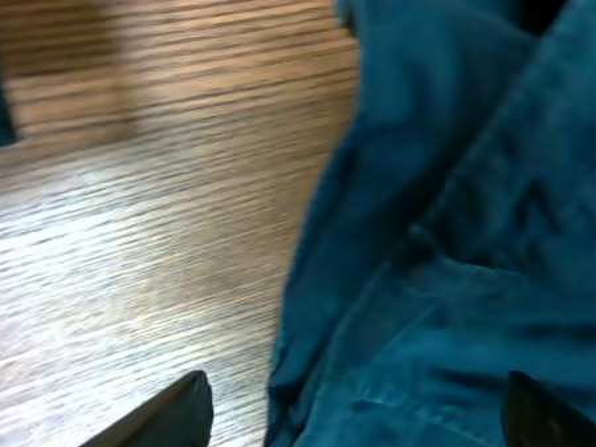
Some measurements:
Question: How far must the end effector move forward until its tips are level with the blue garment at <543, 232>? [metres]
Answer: 0.059

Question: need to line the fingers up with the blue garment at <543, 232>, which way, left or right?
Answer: right

